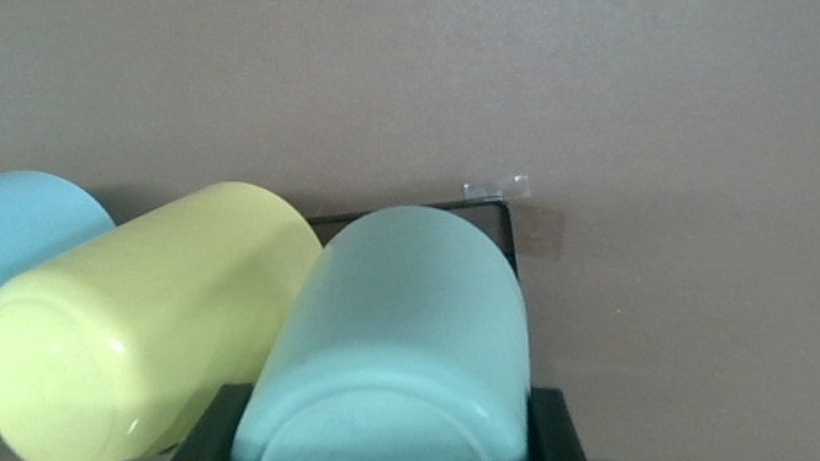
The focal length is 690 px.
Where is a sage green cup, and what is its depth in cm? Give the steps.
Position in the image: (393, 424)
Endpoints: (250, 400), (526, 400)
Size in the image = 526 − 250 = 276 px
Actual size ≈ 5.2 cm
Depth = focal length × actual size / size in the image = 690 × 5.2 / 276 = 13.0 cm
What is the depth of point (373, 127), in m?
0.323
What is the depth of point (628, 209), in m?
0.321
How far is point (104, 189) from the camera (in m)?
0.331
